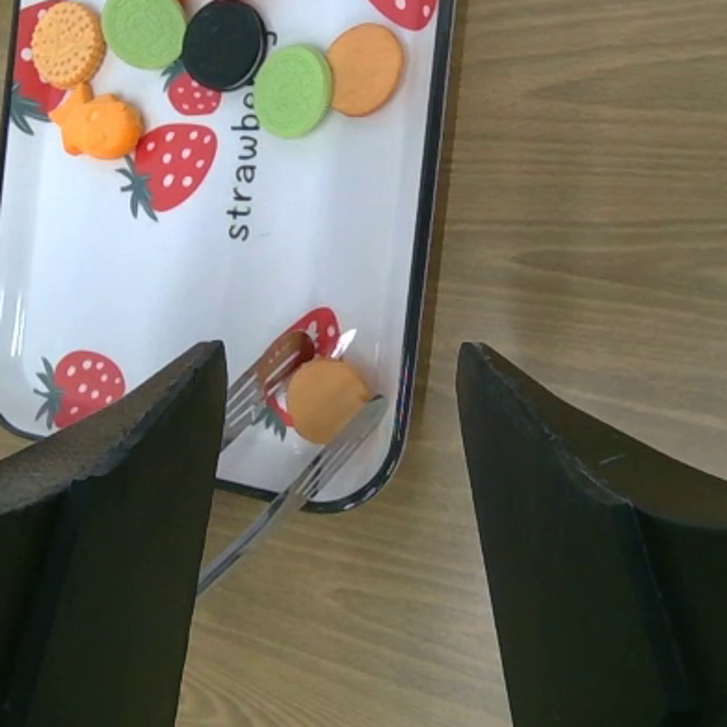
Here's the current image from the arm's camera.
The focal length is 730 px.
Input: Horizontally in the photo, is the path from the orange cookie at (365, 58) to the black cookie at (225, 43) to the right or to the left?
Output: left
Input: Along the camera's axes, how far is it from the orange cookie at (365, 58) to the white strawberry-print tray at (229, 233) in each of left/right, up/down and forward/back? Use centimetres. A rough figure will do.
Output: 7 to the left, 8 down, 4 forward
Input: For reaching the white strawberry-print tray at (229, 233), does the black cookie at (225, 43) go up or down in the picture?
Output: down
Input: Looking at this image, is the orange cookie at (365, 58) too wide for a gripper whose fingers open to 7.9 centimetres?
Output: no
